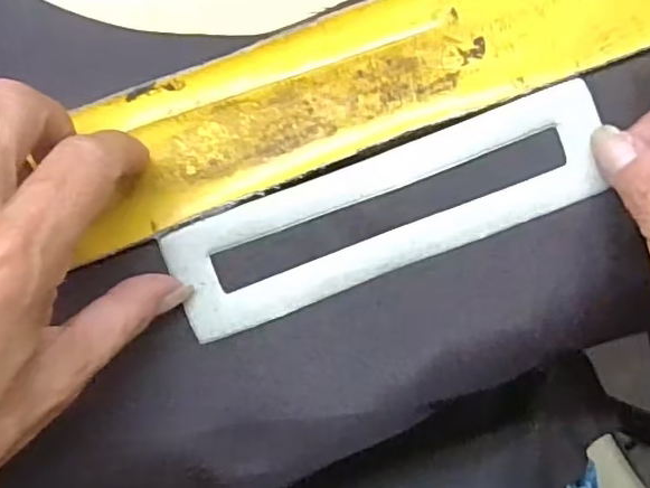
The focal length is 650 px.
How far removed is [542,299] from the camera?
0.779ft

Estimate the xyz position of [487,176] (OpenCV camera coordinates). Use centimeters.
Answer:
(5.7, -2.4, 23.3)

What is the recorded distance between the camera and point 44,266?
6.04 inches

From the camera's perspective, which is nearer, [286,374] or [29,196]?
[29,196]

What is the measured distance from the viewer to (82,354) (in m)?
0.18

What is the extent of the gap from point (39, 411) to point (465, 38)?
6.94 inches

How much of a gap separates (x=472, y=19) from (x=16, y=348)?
0.572 feet

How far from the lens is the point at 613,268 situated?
243mm

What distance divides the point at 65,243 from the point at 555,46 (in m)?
0.17

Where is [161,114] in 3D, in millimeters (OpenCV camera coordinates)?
(-54, -42, 211)

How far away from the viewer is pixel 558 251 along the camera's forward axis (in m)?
0.24

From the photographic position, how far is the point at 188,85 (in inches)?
8.35

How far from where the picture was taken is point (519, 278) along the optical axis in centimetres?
23.6

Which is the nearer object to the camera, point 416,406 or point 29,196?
point 29,196

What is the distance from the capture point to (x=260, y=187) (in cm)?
21.7

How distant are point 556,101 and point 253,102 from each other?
0.346 feet

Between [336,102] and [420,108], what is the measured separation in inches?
1.13

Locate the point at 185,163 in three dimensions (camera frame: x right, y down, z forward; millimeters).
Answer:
(-47, -27, 216)

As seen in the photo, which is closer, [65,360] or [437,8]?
[65,360]

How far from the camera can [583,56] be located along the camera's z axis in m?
0.23

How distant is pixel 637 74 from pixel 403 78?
0.08 m
